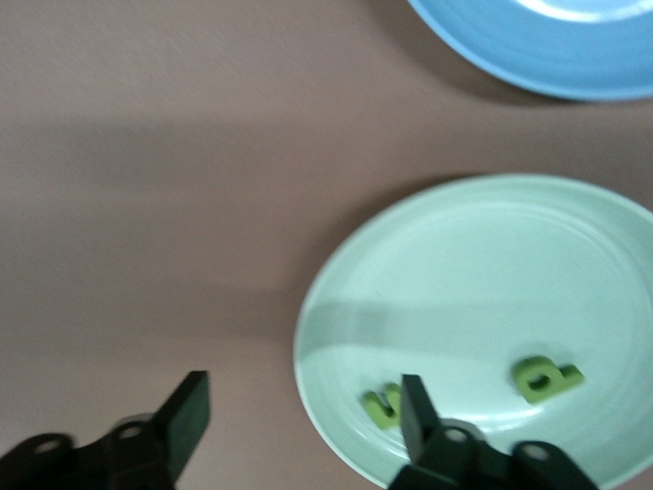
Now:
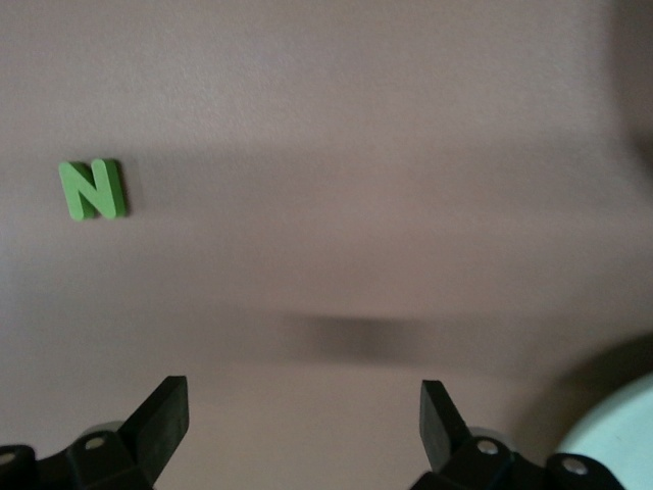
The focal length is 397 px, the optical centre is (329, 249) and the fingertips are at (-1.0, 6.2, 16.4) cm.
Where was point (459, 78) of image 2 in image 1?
out of view
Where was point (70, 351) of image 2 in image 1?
out of view
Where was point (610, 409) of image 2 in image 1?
[365, 251]
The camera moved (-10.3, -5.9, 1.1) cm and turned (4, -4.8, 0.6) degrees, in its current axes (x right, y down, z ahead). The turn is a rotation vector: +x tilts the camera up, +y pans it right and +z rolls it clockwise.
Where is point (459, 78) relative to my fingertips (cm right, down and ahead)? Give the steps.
Match in image 1: out of view, so can't triangulate
Depth by eye ≈ 16.8 cm
Right of the camera = (x - centre x) × depth / focal length = (459 - 329) × 16.8 / 397 = 5.5 cm
Down from the camera = (y - centre y) × depth / focal length = (78 - 249) × 16.8 / 397 = -7.2 cm
Offset = (right, down, depth) - fingertips = (5.5, -7.2, 16.8) - (-1.0, 6.2, 16.4) = (6.5, -13.4, 0.4) cm
Between the fingers? no
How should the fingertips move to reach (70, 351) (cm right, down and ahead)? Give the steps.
Match in image 1: out of view, so can't triangulate
Depth by eye ≈ 25.7 cm
Right of the camera ≈ -17.0 cm
Down from the camera ≈ 6.7 cm
Offset = (right, down, depth) - fingertips = (-17.0, 6.7, 25.7) - (-1.0, 6.2, 16.4) = (-16.0, 0.5, 9.3) cm
Between the fingers? no
